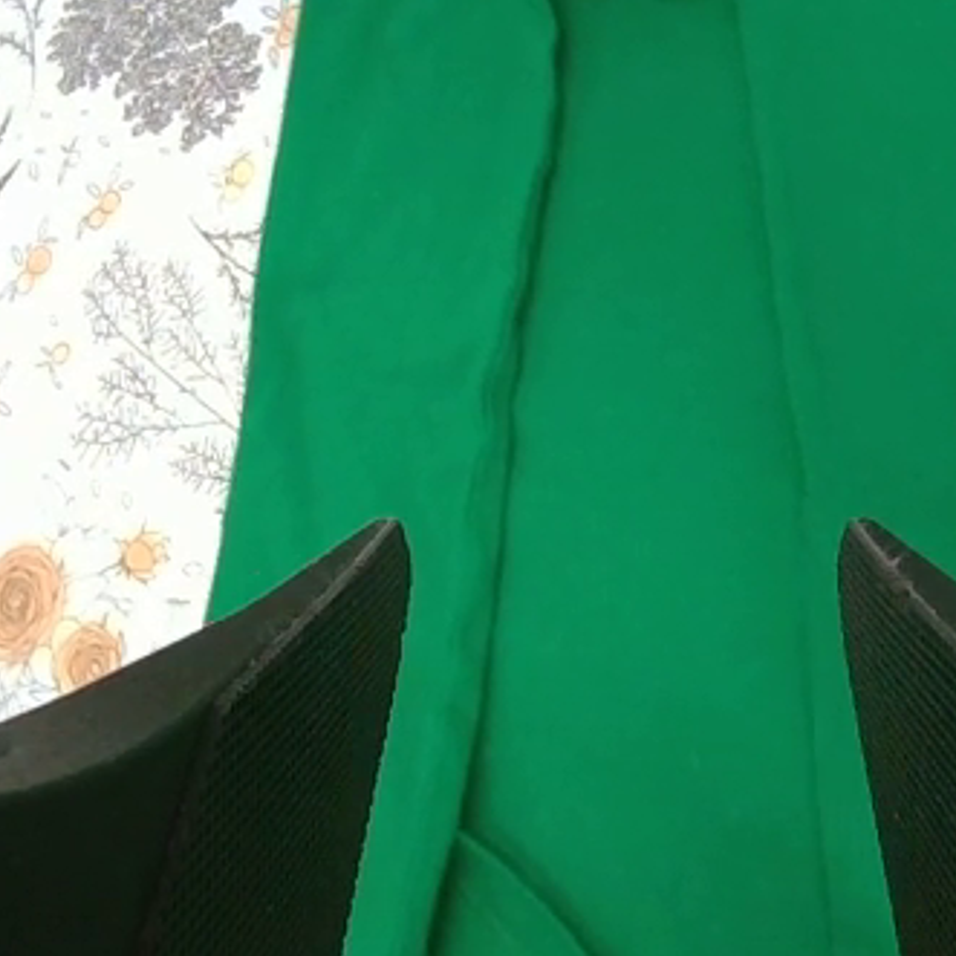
Is the closest approach of the TCP's axis to the green cloth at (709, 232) within 3 centimetres? Yes or no? No.
How far forward along the gripper's axis does the green cloth sit relative to the gripper's fingertips? Don't use digits. Fifteen centimetres.
